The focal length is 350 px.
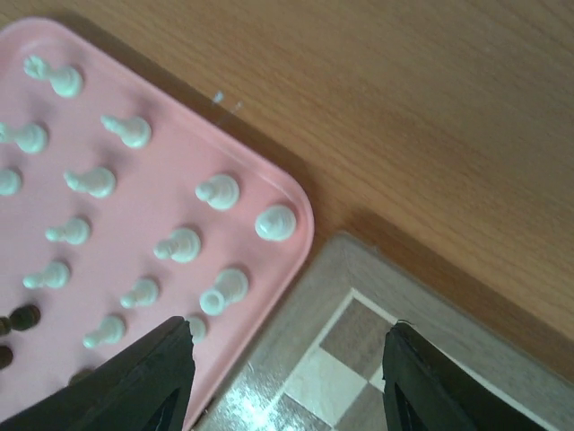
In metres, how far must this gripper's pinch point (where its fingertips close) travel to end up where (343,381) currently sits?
0.097

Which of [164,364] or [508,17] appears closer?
[164,364]

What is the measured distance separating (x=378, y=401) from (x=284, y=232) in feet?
0.318

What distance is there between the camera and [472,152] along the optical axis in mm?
186

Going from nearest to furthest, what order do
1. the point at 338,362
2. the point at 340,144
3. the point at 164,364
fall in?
the point at 164,364, the point at 338,362, the point at 340,144

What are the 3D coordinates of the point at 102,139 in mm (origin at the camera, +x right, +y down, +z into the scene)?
(-111, -45, 209)

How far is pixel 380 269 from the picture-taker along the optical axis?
0.558ft

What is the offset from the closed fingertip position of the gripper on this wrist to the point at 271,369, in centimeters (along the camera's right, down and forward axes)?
(-0.9, 4.5, 8.4)

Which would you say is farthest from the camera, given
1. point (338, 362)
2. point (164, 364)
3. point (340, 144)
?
point (340, 144)

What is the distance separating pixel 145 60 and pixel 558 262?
0.255m

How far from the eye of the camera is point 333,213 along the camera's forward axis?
0.196 metres

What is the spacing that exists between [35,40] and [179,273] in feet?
0.539

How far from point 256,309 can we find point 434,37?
177 millimetres

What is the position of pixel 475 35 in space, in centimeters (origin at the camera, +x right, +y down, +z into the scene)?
(9.9, -9.5, 18.3)

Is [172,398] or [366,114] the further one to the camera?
[366,114]

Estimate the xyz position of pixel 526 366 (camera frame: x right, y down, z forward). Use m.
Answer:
(0.112, 0.071, 0.162)

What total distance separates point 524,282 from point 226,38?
21.2cm

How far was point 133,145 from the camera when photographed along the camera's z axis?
20.0cm

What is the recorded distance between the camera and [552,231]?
0.182 m

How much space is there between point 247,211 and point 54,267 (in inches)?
4.87

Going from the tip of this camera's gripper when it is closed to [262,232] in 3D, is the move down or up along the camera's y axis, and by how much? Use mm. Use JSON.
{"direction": "up", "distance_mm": 25}

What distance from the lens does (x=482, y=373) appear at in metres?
0.165

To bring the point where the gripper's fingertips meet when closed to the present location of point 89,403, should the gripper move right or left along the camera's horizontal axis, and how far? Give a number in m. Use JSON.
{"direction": "left", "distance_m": 0.030}

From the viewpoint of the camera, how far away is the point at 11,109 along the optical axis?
0.705 feet

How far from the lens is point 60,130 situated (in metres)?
0.212

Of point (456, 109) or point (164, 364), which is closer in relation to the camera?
point (164, 364)

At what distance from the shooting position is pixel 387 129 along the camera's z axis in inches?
7.52
